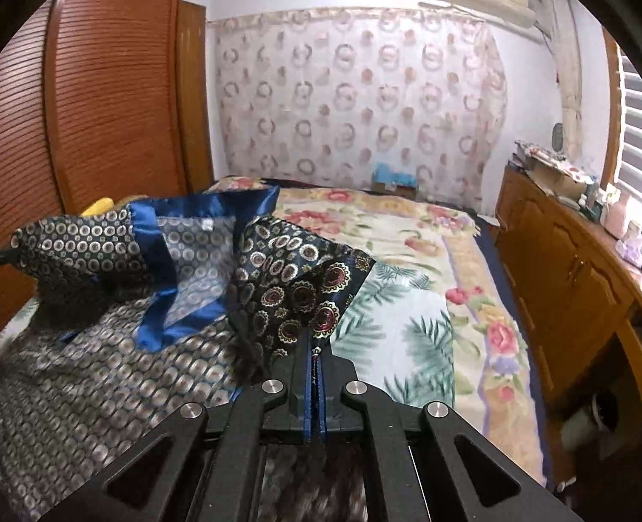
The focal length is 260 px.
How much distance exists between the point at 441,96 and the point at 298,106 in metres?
1.049

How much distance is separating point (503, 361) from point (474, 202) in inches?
61.77

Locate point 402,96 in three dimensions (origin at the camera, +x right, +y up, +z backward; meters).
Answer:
(0.575, 1.146, -1.505)

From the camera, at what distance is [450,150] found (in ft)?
5.203

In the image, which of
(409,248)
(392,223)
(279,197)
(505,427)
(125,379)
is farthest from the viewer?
(279,197)

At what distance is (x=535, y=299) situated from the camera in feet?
3.416

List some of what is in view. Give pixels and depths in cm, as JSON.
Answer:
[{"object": "bed", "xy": [423, 282], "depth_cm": 74.8}]

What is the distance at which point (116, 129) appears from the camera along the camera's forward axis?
73.0cm

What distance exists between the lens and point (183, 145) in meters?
1.151

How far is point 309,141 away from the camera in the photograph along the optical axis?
1853mm

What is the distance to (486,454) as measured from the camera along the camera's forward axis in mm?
43

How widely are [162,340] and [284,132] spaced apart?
1957 millimetres

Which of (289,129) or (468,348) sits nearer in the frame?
(468,348)

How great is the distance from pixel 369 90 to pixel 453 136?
26.20 inches

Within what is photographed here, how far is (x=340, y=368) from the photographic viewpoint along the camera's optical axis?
0.091 metres

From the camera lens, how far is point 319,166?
1.944 meters

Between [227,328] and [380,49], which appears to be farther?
[380,49]

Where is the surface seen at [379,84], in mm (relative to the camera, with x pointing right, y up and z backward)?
(418, 1230, -1503)
